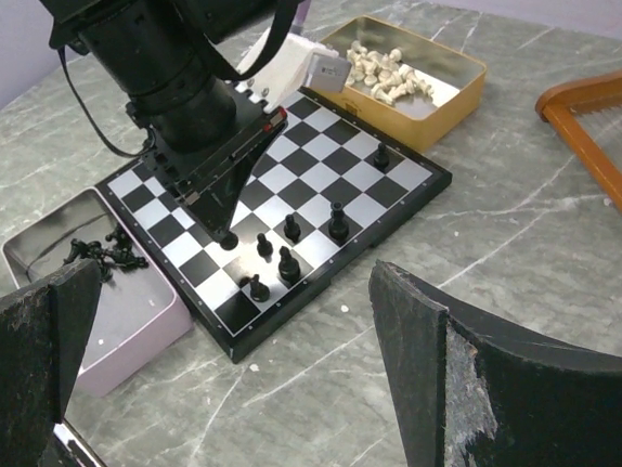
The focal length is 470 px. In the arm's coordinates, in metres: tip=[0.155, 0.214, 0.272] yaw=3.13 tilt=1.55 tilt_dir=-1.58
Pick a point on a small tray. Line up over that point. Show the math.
Small tray: pixel (152, 329)
Spot straight below the gripper: (311, 457)
Offset right in the image ≈ -0.123 m
Offset up in the image ≈ 0.096 m
Image right, in the arm's axes = (cos(yaw), sin(yaw)) = (cos(3.13), sin(3.13)) = (-1.000, 0.012)
Image up, in the arm's axes = (-sin(yaw), cos(yaw)) = (-0.012, -1.000)
Move = offset right · image right + offset up · image up = -0.123 · (-1.000, 0.012) + 0.096 · (-0.012, -1.000) = (0.122, -0.097) m
Goal = tip + move = (0.155, 0.214) + (0.122, -0.097) = (0.277, 0.117) m
Distance to move = √(0.122² + (-0.097)²) = 0.156 m
Lined up before the move (within 0.02 m)? 0.156 ≥ 0.02, so no
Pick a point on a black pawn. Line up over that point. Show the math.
Black pawn: pixel (263, 246)
Spot straight below the gripper: (311, 457)
Offset right in the image ≈ -0.029 m
Offset up in the image ≈ 0.181 m
Image right, in the arm's axes = (cos(yaw), sin(yaw)) = (cos(3.13), sin(3.13)) = (-1.000, 0.012)
Image up, in the arm's axes = (-sin(yaw), cos(yaw)) = (-0.012, -1.000)
Move = offset right · image right + offset up · image up = -0.029 · (-1.000, 0.012) + 0.181 · (-0.012, -1.000) = (0.027, -0.181) m
Goal = tip + move = (0.155, 0.214) + (0.027, -0.181) = (0.182, 0.033) m
Distance to move = √(0.027² + (-0.181)²) = 0.183 m
Lined up before the move (within 0.02 m)? 0.183 ≥ 0.02, so no
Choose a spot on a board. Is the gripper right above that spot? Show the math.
Board: pixel (314, 172)
Spot straight below the gripper: (311, 457)
Offset right in the image ≈ 0.027 m
Offset up in the image ≈ 0.271 m
Image right, in the arm's axes = (cos(yaw), sin(yaw)) = (cos(3.13), sin(3.13)) = (-1.000, 0.012)
Image up, in the arm's axes = (-sin(yaw), cos(yaw)) = (-0.012, -1.000)
Move = offset right · image right + offset up · image up = 0.027 · (-1.000, 0.012) + 0.271 · (-0.012, -1.000) = (-0.030, -0.271) m
Goal = tip + move = (0.155, 0.214) + (-0.030, -0.271) = (0.125, -0.057) m
Distance to move = √((-0.030)² + (-0.271)²) = 0.273 m
Lined up (within 0.02 m)? 0.273 ≥ 0.02, so no
